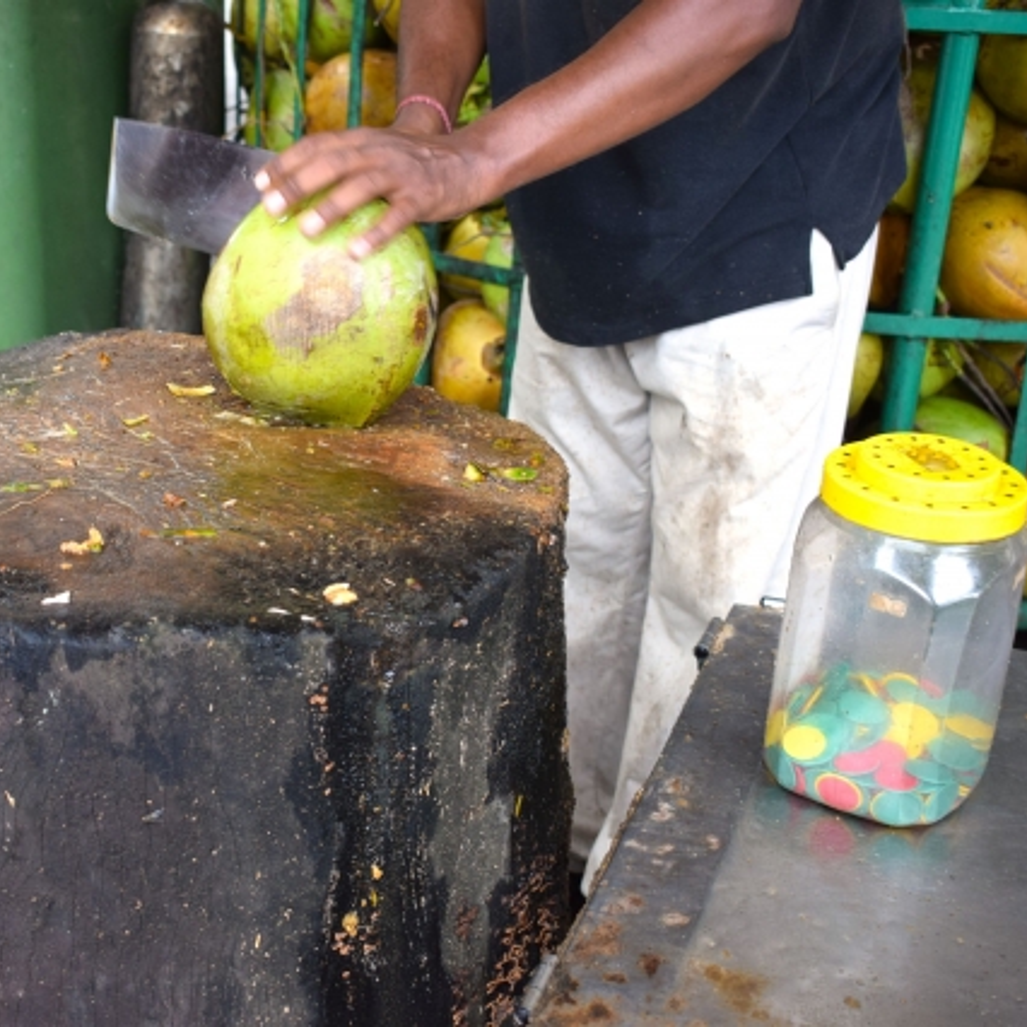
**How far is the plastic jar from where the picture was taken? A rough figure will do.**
about 1.2 m

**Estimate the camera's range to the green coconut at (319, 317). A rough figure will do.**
about 1.6 m

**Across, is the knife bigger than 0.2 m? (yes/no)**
no

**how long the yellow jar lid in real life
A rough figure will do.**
about 0.1 m

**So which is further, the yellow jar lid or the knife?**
the knife

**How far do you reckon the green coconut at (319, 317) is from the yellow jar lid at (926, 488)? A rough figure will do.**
about 0.5 m

